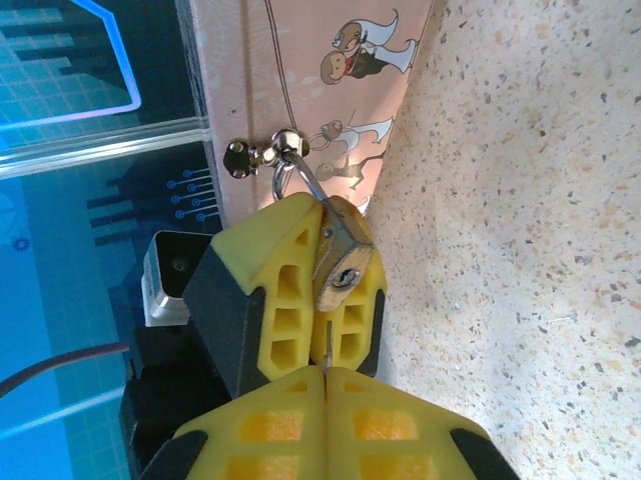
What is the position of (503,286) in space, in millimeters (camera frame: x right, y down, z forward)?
(78, 18, 168)

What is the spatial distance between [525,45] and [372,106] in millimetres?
67

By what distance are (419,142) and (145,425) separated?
168 millimetres

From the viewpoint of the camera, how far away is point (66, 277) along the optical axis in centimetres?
73.6

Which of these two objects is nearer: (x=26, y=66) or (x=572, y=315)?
(x=572, y=315)

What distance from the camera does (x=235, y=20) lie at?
0.125m

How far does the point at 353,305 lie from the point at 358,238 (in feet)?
0.107

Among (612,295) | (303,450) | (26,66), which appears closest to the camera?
(303,450)

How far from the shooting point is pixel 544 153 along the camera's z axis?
0.432 feet

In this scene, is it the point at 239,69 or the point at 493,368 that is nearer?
the point at 239,69

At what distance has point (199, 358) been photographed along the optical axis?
0.503ft

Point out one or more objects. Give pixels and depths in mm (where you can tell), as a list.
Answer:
- brass padlock [346,262]: 120 mm
- key [328,347]

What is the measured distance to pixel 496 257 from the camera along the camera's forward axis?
16.7 cm

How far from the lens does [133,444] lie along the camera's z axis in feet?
0.413

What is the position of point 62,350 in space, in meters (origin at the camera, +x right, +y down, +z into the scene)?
(-0.461, 0.190, 0.691)

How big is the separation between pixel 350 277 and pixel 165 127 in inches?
33.61

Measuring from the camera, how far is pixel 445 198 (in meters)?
0.188

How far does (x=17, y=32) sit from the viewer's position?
583 mm
